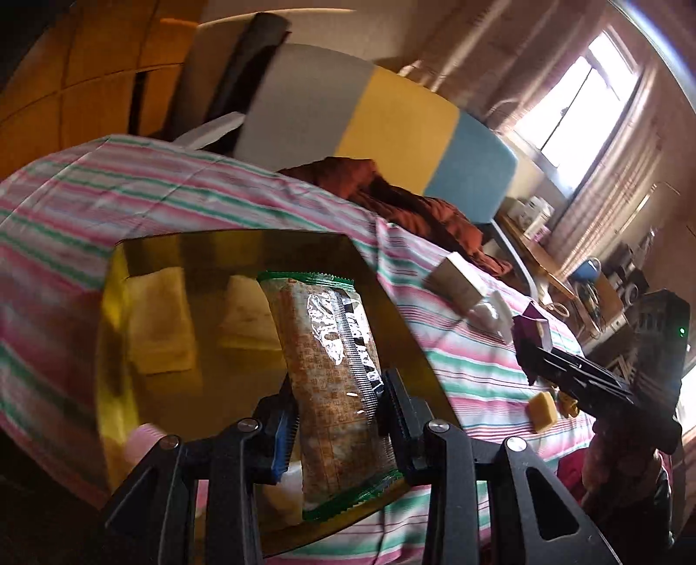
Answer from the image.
How much distance lies between point (268, 200) and point (156, 222), point to point, in centimeters? Number only. 18.5
From where the camera sits, does point (189, 409) lie nearer than point (211, 446)? no
farther from camera: point (156, 222) than point (268, 200)? no
Need depth of point (297, 216) from the camera. Give it in centimeters. Number only. 40.4
what is distance of point (196, 327) to the camera
Give it in centimeters. Number only. 22.9
Tell me how far into the scene point (142, 254) sits, measured from the camera. Give it in centimeters. Number only. 21.4
What's the straight distance from point (211, 446) over to point (196, 327), in centimeters? Number only. 18.9
